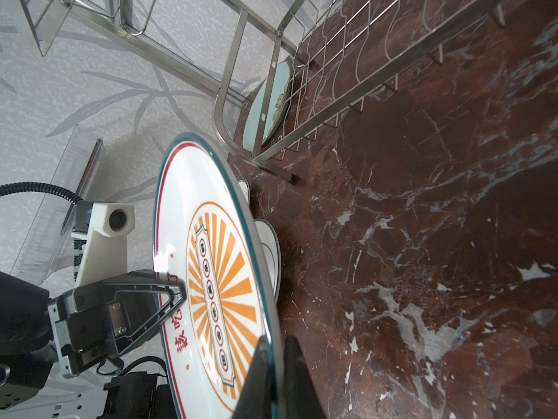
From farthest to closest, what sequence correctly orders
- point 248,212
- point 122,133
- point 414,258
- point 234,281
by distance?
1. point 122,133
2. point 414,258
3. point 234,281
4. point 248,212

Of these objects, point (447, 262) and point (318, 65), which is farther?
point (318, 65)

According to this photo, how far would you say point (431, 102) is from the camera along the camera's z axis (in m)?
0.230

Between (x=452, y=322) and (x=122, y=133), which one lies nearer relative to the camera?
(x=452, y=322)

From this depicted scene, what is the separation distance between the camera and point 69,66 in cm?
62.5

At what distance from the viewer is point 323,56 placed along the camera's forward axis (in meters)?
0.427

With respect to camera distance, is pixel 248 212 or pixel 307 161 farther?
pixel 307 161

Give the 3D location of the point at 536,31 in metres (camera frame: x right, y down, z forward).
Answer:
(0.189, -0.122, 0.178)

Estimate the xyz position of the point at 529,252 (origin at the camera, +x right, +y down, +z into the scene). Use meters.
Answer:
(0.155, 0.025, 0.148)

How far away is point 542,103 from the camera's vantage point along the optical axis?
16.4 centimetres

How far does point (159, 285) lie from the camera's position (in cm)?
21.0

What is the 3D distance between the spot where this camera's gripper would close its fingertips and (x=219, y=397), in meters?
0.100

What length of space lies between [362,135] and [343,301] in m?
0.186

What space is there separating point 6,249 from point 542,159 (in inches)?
37.21

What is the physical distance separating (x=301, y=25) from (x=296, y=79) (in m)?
0.139

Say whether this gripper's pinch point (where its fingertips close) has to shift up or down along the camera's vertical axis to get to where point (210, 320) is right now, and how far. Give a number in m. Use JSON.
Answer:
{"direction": "down", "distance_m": 0.025}

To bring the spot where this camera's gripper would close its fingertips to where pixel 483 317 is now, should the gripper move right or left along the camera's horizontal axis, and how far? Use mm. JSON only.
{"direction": "right", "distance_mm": 137}

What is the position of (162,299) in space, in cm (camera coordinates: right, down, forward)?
(-11.1, 8.0, 22.2)

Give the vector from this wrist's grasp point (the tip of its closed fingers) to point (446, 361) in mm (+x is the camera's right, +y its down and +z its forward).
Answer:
(119, 48, 72)

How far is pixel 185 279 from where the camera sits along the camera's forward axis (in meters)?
0.202

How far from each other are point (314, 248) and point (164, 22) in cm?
70.3

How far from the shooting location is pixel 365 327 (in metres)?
0.221

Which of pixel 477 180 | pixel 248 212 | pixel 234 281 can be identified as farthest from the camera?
pixel 477 180

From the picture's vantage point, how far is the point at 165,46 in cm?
71.1

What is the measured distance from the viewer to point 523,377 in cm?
13.6

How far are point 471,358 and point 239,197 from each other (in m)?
0.182
